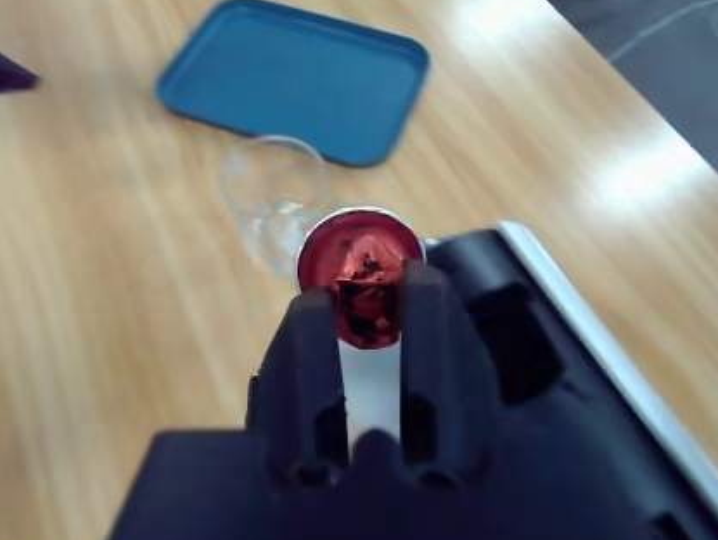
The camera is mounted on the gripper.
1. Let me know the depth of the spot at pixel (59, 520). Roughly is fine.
13 inches
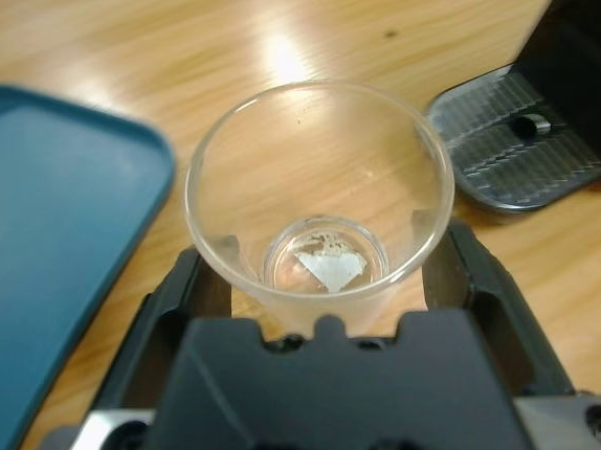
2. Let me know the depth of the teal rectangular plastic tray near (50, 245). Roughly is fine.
7 inches
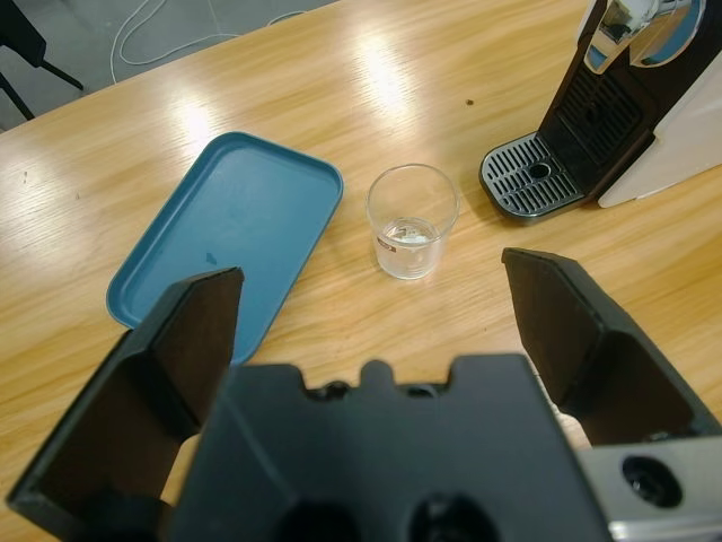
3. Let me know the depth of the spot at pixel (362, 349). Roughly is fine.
12 inches
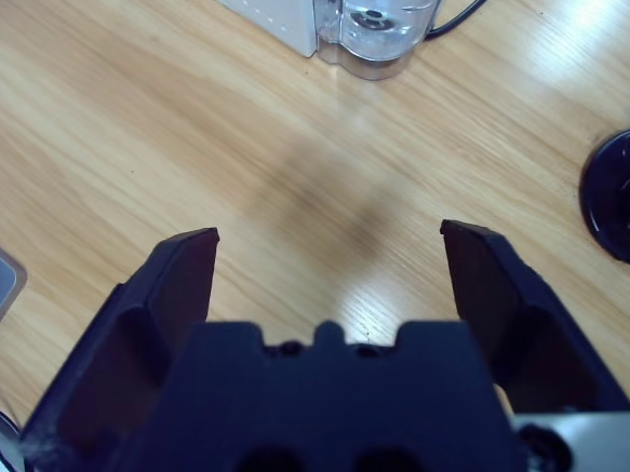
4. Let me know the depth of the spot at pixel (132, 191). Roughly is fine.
10 inches
